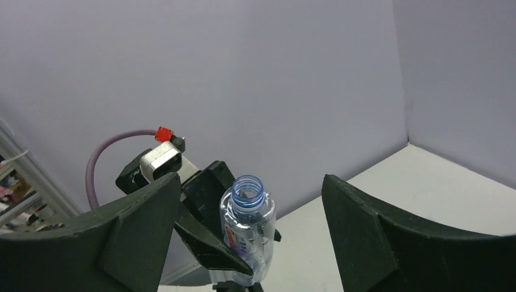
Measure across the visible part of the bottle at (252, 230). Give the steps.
Physical size ≈ 5.2 cm
Edge pixels: (222, 233), (275, 228)
Size in pixels = sqrt((275 - 222)^2 + (233 - 228)^2) = 53 px
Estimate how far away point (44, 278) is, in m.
0.056
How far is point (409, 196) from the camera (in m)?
0.776
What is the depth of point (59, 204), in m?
0.628
